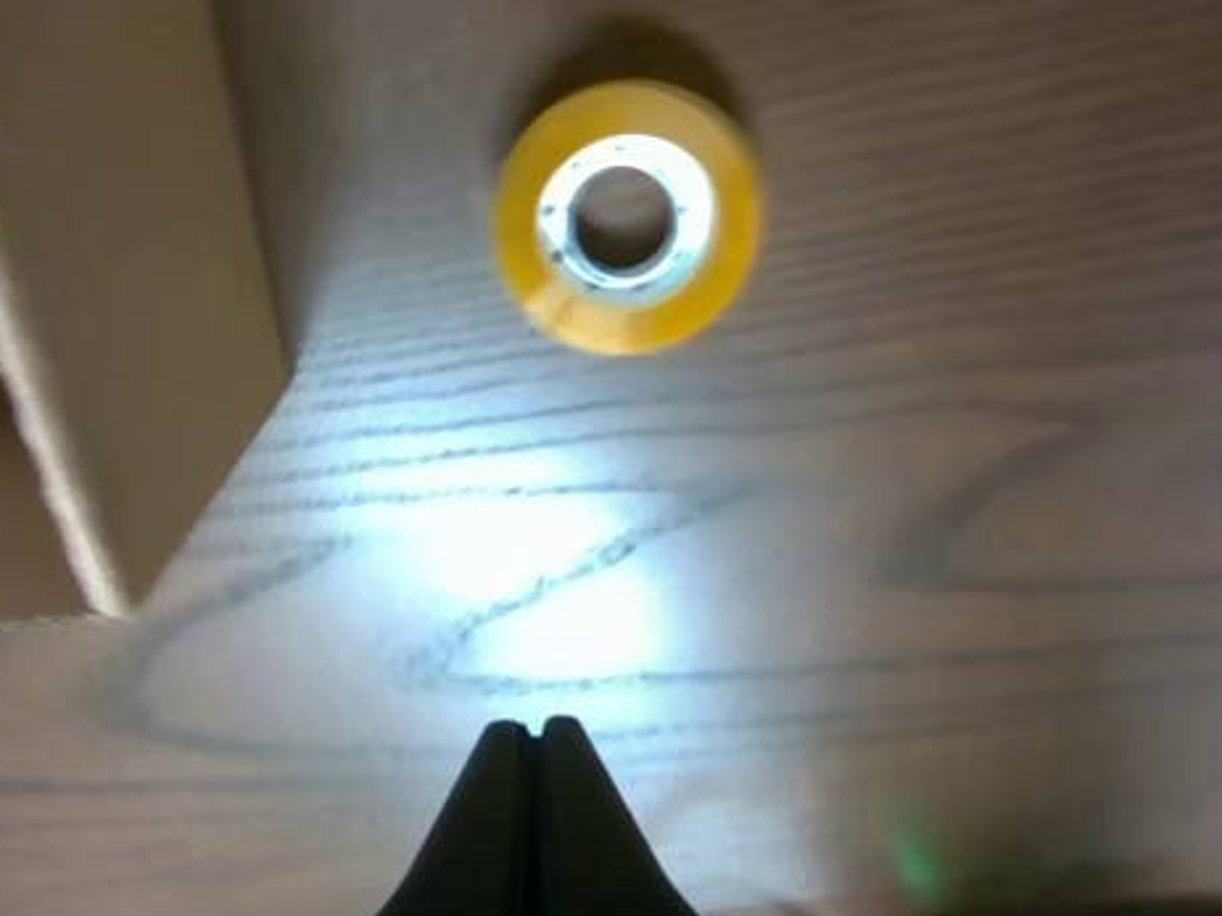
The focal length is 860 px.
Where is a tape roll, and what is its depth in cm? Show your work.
Position in the image: (616, 312)
Endpoints: (628, 83), (628, 355)
Apparent size = 355 - 83 = 272 px
Physical size ~ 5.5 cm
Depth = focal length * physical size / apparent size = 860 * 5.5 / 272 = 17.4 cm
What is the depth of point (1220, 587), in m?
0.239
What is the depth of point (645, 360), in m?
0.211
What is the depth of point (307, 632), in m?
0.247
